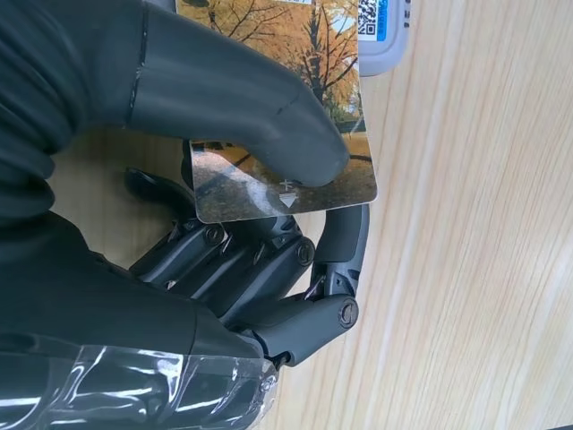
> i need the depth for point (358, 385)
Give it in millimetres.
184 millimetres
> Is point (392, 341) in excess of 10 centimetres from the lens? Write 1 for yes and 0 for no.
1
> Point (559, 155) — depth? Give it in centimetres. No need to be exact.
17 centimetres
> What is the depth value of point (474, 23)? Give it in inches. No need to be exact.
6 inches
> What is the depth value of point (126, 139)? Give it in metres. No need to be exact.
0.13 metres
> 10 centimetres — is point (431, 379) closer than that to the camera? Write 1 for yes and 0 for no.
0
